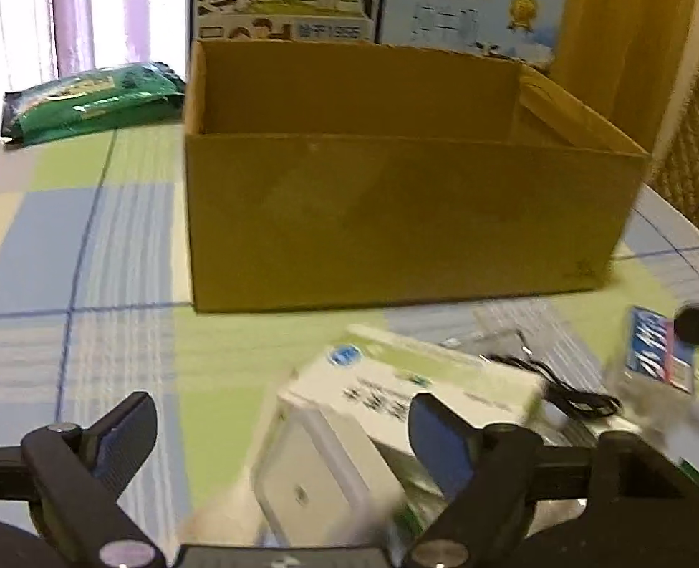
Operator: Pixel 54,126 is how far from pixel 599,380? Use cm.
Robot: 58.0
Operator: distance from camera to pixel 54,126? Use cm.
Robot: 50.6
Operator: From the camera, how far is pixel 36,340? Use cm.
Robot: 30.3
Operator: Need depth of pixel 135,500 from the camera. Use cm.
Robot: 23.5
